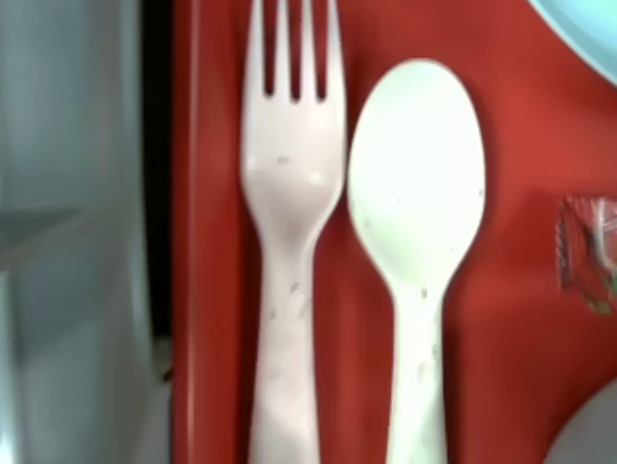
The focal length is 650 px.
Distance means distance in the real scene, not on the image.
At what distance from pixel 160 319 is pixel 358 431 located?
0.06 m

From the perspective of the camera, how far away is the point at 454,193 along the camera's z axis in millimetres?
157

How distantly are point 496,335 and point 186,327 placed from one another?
8.1cm

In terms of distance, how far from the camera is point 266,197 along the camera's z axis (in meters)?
0.16

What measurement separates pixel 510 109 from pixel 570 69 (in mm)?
18

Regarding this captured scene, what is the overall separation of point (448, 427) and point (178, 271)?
0.09 m

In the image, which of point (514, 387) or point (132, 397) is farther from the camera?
point (514, 387)

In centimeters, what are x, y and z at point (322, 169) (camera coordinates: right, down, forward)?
(0.4, -1.5, 15.9)

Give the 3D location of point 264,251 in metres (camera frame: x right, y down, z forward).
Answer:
(-0.010, 0.005, 0.162)

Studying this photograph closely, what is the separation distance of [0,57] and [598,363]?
15.6 cm

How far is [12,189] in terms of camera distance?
0.11 metres

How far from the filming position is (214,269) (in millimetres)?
163

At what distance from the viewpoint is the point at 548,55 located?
155 millimetres

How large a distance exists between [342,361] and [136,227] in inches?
2.68

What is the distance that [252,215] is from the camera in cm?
16.3

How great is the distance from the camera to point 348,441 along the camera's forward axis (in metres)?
0.18

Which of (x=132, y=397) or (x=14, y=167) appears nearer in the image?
(x=14, y=167)

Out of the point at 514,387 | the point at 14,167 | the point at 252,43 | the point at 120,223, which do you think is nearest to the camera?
the point at 14,167

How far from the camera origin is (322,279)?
6.77 inches

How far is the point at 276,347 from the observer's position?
16.5cm

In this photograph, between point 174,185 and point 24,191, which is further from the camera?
point 174,185

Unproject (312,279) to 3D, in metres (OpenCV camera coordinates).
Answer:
(0.002, 0.012, 0.165)

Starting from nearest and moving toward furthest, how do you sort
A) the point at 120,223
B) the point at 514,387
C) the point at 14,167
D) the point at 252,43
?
the point at 14,167
the point at 120,223
the point at 252,43
the point at 514,387
